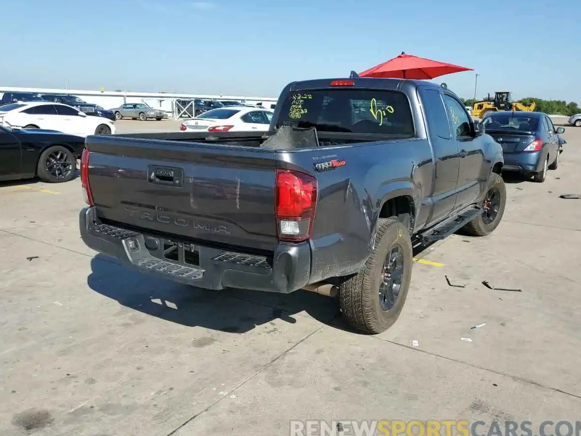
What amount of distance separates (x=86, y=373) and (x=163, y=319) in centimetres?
94

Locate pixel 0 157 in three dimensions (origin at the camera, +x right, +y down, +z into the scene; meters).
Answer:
(-5.33, -1.12, 9.48)

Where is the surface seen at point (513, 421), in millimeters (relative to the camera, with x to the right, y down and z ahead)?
(1314, 1194, 2968)

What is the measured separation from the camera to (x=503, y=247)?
668 centimetres

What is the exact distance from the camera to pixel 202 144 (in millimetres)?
3280

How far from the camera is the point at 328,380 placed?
3.39m

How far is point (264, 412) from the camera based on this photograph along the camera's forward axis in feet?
9.92

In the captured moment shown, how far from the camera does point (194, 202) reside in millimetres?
3328

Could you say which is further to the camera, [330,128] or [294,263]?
[330,128]

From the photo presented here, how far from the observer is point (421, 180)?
446 centimetres

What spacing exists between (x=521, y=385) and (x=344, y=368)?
1172 millimetres

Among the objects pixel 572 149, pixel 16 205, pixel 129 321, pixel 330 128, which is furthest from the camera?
pixel 572 149

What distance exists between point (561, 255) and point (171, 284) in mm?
4703

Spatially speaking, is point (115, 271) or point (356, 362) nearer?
point (356, 362)

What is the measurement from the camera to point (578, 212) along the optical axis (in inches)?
355

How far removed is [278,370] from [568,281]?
11.7ft

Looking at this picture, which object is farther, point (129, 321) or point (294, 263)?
point (129, 321)

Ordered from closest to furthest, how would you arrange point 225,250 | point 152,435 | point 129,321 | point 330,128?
1. point 152,435
2. point 225,250
3. point 129,321
4. point 330,128

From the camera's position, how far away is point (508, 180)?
13.0 meters

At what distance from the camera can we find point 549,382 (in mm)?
3389

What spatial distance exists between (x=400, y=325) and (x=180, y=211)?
208cm

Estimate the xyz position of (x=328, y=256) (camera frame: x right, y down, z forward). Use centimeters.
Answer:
(24, 24, 323)

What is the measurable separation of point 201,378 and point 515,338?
2.47m
